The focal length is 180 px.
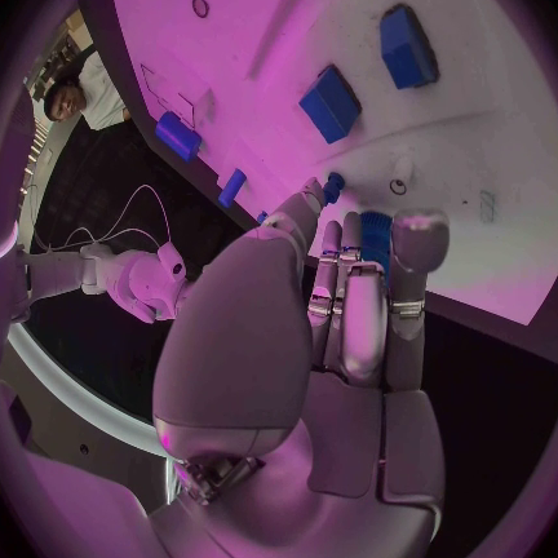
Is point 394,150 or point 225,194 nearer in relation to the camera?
point 394,150

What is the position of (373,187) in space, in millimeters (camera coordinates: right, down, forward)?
(70, -54, 111)

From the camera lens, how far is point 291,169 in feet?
0.513

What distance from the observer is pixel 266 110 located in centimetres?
10.4

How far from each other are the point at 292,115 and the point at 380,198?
0.081 m

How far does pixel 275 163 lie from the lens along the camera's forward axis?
0.161 meters

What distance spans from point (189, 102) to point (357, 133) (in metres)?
0.136

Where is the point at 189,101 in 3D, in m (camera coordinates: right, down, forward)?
(-0.078, -0.119, 0.107)

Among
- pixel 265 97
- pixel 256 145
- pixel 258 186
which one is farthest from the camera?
pixel 258 186

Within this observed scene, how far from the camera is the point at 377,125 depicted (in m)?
0.069

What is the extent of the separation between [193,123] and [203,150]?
0.109 meters

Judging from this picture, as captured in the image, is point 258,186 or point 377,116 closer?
point 377,116

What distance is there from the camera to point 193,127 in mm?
138

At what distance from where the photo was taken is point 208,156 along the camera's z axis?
240 millimetres

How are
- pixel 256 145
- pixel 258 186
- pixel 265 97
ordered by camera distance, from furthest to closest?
1. pixel 258 186
2. pixel 256 145
3. pixel 265 97

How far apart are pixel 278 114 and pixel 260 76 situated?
25mm

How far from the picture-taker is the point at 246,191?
25.2 centimetres

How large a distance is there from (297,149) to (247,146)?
66mm

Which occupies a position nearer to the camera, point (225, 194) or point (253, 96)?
point (253, 96)

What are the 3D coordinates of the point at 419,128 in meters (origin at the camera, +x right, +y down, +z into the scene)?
(0.067, -0.058, 0.055)

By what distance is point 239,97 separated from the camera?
0.349ft

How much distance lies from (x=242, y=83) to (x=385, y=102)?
0.098 m

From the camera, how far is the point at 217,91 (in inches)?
4.31
